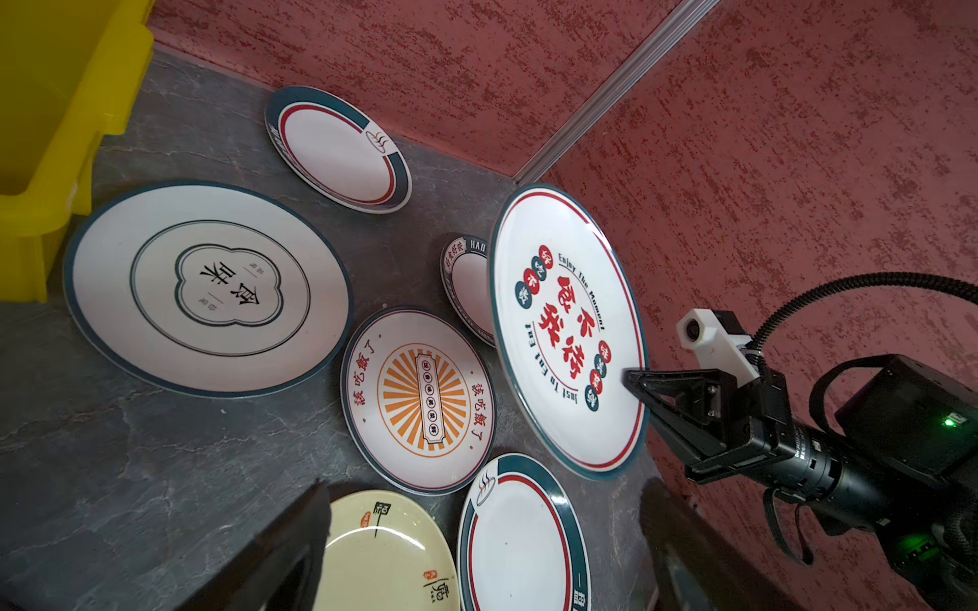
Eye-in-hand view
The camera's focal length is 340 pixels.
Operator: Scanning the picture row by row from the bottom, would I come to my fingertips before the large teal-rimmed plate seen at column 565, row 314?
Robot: Yes.
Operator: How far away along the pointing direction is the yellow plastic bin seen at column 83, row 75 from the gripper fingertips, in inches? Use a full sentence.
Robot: Looking down the gripper's axis, the fingertips are behind the yellow plastic bin seen at column 83, row 75 by 6.5 in.
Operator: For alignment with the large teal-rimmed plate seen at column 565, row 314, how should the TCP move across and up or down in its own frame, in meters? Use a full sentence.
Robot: The in-plane displacement from the gripper axis to the large teal-rimmed plate seen at column 565, row 314 amounts to 0.065 m right and 0.039 m down.
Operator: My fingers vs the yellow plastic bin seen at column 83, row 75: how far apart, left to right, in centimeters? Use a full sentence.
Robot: The side-to-side move that centers the gripper on the yellow plastic bin seen at column 83, row 75 is 22.1 cm left.
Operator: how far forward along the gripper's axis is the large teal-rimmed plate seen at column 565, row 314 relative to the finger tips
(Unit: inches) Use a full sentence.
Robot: To be level with the large teal-rimmed plate seen at column 565, row 314, the gripper must still advance 6.8 in.
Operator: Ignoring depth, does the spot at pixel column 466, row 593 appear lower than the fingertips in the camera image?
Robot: Yes.
